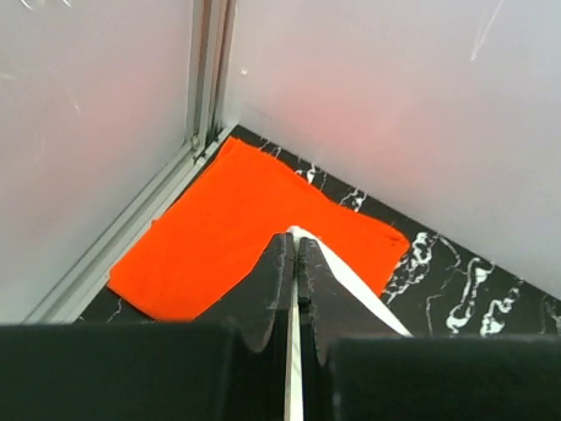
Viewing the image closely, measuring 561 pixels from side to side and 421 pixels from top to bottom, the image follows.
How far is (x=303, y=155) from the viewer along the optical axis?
23.18 inches

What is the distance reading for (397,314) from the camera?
0.51 metres

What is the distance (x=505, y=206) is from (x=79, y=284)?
1.446 ft

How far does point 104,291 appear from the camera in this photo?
0.46m

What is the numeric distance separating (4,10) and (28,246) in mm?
207

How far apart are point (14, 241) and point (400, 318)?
37.0 centimetres

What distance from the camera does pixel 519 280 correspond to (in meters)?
0.56

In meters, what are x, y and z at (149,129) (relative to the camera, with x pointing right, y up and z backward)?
(-0.133, 0.083, -0.490)

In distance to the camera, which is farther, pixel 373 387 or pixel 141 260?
pixel 141 260

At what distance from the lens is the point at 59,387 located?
3.3 centimetres

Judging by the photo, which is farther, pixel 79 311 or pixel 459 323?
pixel 459 323

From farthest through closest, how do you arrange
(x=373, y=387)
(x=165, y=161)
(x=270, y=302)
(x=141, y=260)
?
(x=165, y=161) > (x=141, y=260) > (x=270, y=302) > (x=373, y=387)

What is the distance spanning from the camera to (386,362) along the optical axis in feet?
0.11

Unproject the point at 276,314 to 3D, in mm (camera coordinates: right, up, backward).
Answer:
(-1, -19, -89)

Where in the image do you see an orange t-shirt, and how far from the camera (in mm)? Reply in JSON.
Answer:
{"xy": [241, 224], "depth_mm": 501}

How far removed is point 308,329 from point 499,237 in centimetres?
51.2

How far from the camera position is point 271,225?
506 millimetres

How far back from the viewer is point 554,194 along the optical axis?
1.482ft
